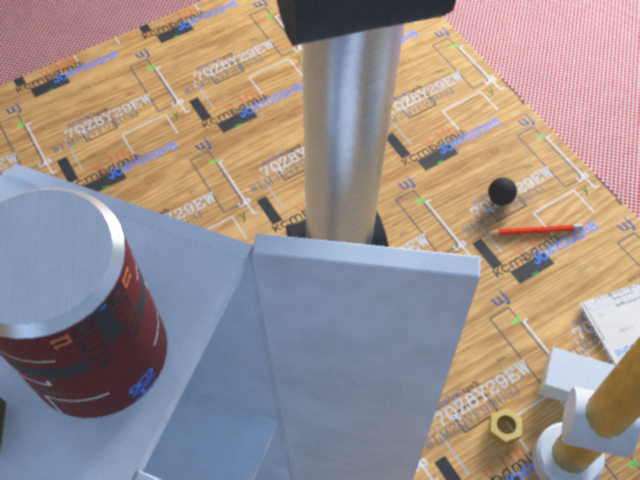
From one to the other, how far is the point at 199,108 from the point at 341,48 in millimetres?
769

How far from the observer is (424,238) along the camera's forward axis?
1.166m

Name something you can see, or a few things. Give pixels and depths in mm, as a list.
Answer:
- ball (502, 191): 1159 mm
- can (75, 304): 322 mm

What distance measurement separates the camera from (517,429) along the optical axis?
0.996 metres

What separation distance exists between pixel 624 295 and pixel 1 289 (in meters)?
0.956

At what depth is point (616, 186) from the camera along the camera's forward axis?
7.134 feet

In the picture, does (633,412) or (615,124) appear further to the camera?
(615,124)

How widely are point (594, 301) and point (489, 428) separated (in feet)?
0.798

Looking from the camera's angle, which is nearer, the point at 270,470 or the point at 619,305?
the point at 270,470

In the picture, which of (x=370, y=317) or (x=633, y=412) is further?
(x=633, y=412)

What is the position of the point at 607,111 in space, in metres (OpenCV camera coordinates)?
(0.841, -0.376, 2.311)

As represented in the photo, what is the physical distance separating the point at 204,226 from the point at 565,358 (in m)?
0.545

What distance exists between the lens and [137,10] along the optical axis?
256.1cm

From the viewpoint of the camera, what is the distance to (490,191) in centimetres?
117.2

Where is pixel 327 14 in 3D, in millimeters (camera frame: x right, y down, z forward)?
(5, -144, 506)

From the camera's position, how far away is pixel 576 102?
2330mm

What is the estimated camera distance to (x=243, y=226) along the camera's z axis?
1.182 m

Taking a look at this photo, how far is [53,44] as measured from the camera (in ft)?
8.166
